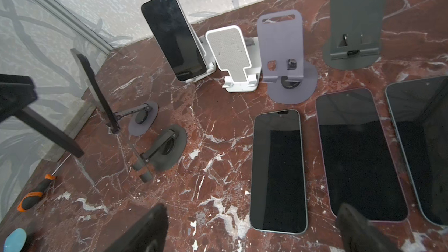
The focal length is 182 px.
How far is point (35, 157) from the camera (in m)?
0.554
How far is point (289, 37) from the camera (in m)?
0.231
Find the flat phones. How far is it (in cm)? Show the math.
Pixel: (278, 169)
Opposite edges: (251, 174), (304, 171)
Apparent size = sqrt((304 - 251)**2 + (174 - 171)**2) = 53 px
Actual size ~ 7.0 cm
Depth = focal length * actual size / apparent size = 182 * 7.0 / 53 = 24.0 cm
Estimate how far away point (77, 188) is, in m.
0.399
